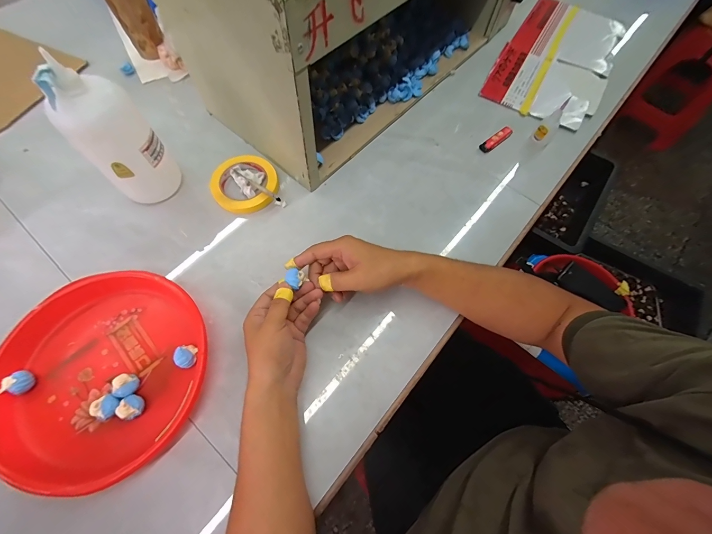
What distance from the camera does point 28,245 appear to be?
18.81 inches

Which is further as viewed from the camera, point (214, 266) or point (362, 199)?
point (362, 199)

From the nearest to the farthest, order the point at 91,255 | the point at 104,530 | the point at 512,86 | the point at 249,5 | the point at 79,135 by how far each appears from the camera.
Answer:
1. the point at 249,5
2. the point at 104,530
3. the point at 79,135
4. the point at 91,255
5. the point at 512,86

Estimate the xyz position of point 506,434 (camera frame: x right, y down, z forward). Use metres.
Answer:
(0.215, 0.240, 0.444)

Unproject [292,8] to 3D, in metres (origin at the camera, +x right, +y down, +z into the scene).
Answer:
(-0.060, -0.245, 0.293)

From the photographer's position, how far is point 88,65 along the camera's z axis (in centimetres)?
64.1

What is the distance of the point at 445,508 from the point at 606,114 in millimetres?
766

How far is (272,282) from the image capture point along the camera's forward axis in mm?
472

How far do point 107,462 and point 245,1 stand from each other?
1.719 ft

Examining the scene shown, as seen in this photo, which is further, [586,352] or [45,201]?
[45,201]

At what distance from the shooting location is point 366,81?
603 mm

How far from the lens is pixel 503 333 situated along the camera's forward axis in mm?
438

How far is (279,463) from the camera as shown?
1.067 ft

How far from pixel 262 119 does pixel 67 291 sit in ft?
1.166

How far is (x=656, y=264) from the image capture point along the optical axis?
4.163ft

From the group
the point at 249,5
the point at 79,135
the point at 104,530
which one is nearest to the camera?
the point at 249,5

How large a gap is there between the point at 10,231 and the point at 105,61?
1.359 feet

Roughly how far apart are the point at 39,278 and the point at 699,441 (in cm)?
76.5

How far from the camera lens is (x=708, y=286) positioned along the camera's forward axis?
4.022 ft

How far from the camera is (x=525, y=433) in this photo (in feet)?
1.456

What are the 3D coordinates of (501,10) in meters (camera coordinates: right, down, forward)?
(0.308, -0.541, 0.654)

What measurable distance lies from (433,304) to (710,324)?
143.1cm

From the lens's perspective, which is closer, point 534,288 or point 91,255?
point 534,288
